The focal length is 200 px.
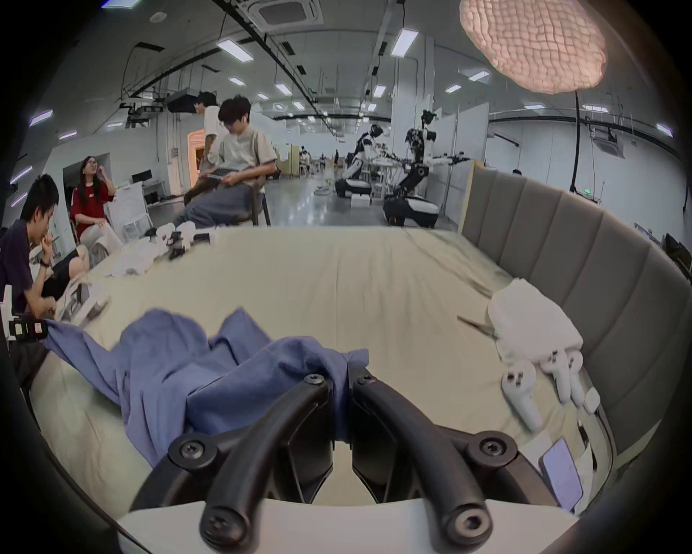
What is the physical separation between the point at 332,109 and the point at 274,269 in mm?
7505

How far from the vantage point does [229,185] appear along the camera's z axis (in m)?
1.11

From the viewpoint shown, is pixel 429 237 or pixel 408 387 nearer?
pixel 408 387

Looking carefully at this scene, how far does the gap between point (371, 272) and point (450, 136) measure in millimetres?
3375

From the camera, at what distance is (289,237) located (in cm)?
77.4

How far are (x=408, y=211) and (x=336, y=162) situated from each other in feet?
15.62

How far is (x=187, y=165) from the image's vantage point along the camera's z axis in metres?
4.81

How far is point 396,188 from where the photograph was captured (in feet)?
7.86

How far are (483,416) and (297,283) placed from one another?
48.6cm

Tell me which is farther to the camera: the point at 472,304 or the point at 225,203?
the point at 225,203

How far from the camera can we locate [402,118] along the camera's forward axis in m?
4.25

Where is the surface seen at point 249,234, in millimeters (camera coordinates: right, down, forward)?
(-411, -181, 794)

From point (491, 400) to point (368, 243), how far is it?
615 millimetres

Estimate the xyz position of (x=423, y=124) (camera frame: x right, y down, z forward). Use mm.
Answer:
(933, -1846, 1910)

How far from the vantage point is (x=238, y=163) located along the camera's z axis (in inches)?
45.83

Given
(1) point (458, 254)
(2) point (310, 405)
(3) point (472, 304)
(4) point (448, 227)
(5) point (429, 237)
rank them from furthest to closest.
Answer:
(4) point (448, 227), (5) point (429, 237), (1) point (458, 254), (3) point (472, 304), (2) point (310, 405)

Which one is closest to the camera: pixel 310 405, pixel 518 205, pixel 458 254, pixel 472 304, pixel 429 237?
pixel 310 405

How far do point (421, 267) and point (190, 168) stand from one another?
7.87 meters

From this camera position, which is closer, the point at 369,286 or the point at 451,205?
the point at 369,286

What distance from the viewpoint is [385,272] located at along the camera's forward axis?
572mm

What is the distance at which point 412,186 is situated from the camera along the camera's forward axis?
231.3cm

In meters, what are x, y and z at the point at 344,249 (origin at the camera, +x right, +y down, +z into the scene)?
(-0.007, -0.098, 0.694)

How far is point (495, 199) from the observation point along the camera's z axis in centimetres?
62.2
